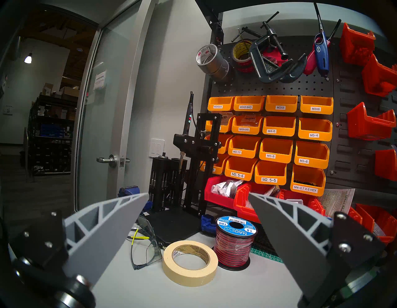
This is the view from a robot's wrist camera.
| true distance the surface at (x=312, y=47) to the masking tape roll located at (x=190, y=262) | 75.5 centimeters. |
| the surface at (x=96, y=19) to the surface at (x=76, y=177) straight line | 175.9 centimeters. |
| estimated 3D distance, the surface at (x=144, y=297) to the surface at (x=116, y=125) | 94.4 centimeters. |
